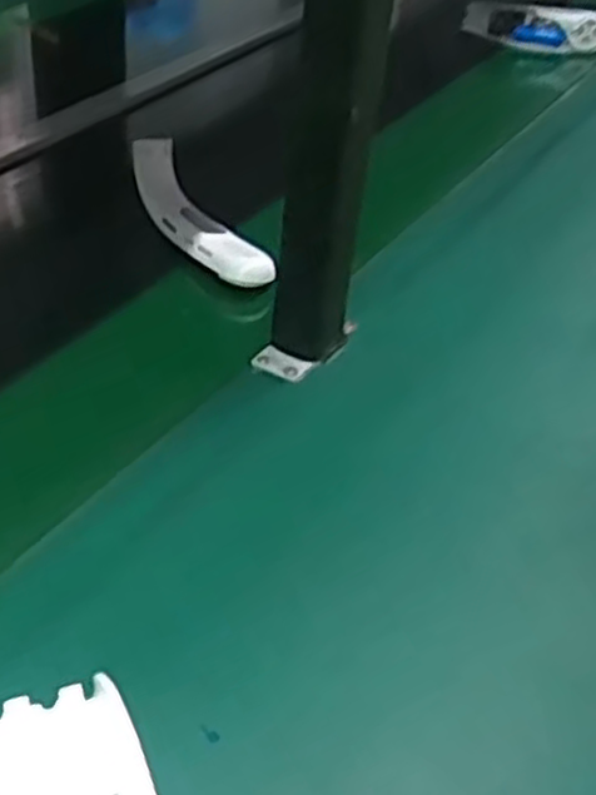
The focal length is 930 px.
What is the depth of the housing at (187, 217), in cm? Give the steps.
Edge pixels: (132, 142), (255, 289)
Real size: about 16.9 cm
Size in the image = sqrt((255 - 132)^2 + (289 - 142)^2) = 192 px
Distance from the camera = focal length * real size / size in the image = 930 * 16.9 / 192 = 81.9 cm
